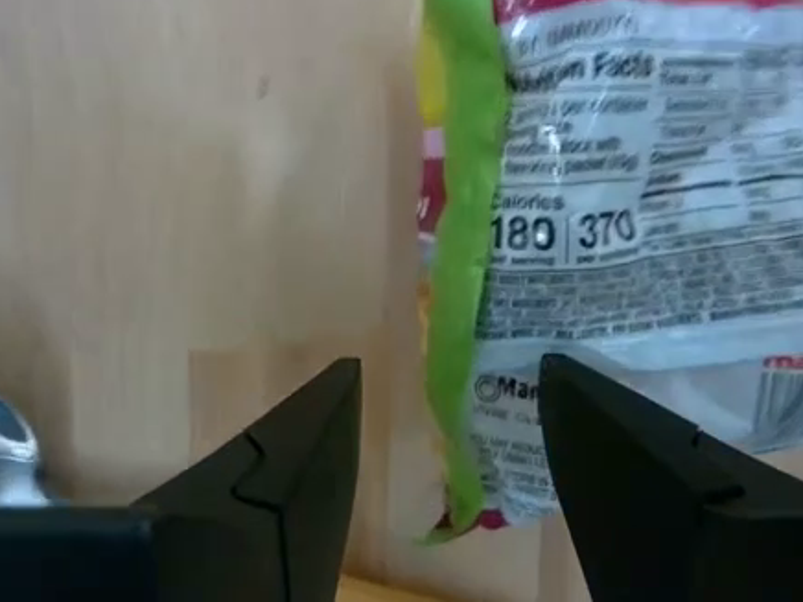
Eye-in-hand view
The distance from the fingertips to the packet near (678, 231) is 0.047 meters.
